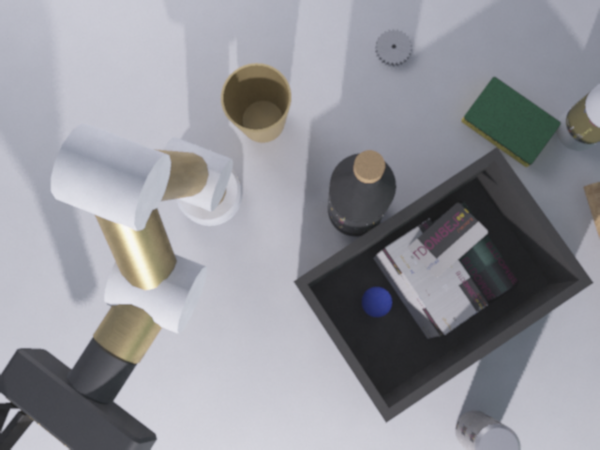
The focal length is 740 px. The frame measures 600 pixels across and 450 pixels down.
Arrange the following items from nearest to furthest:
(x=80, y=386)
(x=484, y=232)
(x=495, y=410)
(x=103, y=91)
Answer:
(x=80, y=386) < (x=484, y=232) < (x=495, y=410) < (x=103, y=91)

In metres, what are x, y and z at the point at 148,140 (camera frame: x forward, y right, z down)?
(1.048, -0.214, -0.120)

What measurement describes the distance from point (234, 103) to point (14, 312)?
418 mm

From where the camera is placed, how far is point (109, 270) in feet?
3.366

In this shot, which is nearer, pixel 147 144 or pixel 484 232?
pixel 484 232

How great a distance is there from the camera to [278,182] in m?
1.035

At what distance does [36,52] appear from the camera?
1068mm

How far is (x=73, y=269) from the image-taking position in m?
1.028

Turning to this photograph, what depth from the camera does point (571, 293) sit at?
0.887 metres

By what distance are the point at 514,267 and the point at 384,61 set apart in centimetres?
33.8

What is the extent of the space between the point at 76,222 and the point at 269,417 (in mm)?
379

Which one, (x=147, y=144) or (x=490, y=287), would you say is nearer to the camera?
(x=490, y=287)

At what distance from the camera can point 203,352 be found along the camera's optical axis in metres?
1.009

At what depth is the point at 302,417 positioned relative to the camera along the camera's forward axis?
995 mm

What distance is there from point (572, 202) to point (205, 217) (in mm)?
503

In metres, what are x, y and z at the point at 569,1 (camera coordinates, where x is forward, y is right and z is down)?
(1.057, 0.384, -0.319)

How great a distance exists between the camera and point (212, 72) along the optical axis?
3.470 feet
